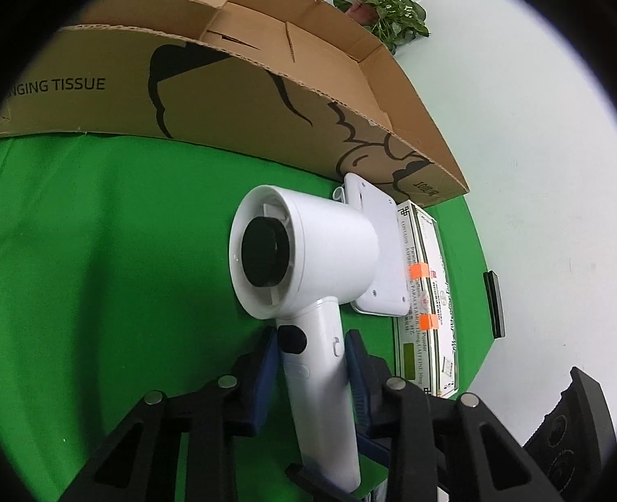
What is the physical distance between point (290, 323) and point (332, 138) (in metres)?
0.12

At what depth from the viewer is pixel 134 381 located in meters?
0.08

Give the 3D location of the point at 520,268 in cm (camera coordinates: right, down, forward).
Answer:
(55.1, 3.4, 47.7)

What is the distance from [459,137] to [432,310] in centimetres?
70.0

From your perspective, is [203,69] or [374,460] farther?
[374,460]

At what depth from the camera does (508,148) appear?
494 mm

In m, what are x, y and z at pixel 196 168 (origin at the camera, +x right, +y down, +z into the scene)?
(-0.065, -0.049, 0.130)

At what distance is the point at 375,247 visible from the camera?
12.0 cm

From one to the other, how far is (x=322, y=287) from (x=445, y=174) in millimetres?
185

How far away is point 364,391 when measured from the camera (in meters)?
0.07

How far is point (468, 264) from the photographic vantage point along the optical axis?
40.7cm

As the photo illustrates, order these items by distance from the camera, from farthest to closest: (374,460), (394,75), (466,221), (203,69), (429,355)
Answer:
(466,221)
(394,75)
(429,355)
(374,460)
(203,69)

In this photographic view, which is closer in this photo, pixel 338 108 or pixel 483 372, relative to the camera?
pixel 338 108

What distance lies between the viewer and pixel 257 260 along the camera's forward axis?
4.00 inches

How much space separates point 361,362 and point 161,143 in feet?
0.51

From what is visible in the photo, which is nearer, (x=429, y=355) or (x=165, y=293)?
(x=165, y=293)

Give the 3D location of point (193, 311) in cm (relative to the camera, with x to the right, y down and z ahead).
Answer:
(-5.4, 2.8, 10.7)

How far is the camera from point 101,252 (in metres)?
0.09

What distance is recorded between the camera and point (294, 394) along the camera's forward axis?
3.98 inches

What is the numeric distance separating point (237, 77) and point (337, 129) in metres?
0.07

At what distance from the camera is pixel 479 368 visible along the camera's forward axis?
32.8 cm

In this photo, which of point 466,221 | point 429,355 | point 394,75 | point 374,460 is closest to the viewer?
point 374,460

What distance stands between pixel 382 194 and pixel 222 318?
0.17m
